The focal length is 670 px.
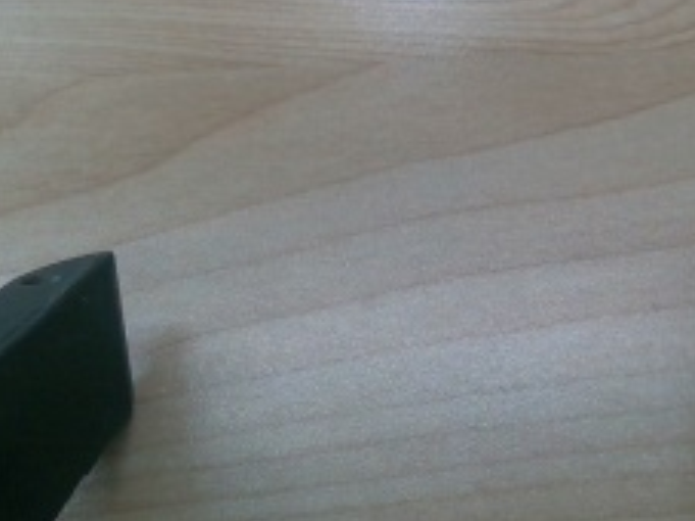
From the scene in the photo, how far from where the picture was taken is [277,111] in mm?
117

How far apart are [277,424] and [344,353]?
0.014 meters

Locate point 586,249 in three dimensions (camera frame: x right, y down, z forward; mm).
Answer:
(38, -2, 103)

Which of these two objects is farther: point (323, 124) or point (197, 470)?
point (323, 124)

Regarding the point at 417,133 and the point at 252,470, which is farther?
the point at 417,133

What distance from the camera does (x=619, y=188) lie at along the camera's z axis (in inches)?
4.20

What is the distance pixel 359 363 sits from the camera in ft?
0.320

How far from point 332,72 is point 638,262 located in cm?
6.2

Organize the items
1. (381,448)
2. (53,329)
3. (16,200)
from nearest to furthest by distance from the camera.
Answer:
(53,329)
(381,448)
(16,200)

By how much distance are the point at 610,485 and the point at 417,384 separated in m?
0.029

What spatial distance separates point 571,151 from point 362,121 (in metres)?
0.036

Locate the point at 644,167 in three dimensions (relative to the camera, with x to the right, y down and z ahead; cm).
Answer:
(5.0, -1.6, 10.8)

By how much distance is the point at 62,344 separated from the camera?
72 millimetres

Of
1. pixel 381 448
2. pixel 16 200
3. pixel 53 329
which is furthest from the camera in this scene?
pixel 16 200

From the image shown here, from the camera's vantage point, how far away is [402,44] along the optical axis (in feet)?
0.399

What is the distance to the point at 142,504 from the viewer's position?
0.302 feet

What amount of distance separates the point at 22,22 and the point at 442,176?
0.086m

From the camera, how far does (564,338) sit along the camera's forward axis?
97 mm

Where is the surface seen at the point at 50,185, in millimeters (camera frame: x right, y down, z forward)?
(-49, -13, 114)

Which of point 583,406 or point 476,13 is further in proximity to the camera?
point 476,13

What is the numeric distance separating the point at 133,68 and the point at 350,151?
0.044m

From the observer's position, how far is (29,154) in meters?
0.117

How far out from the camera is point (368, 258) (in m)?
0.104
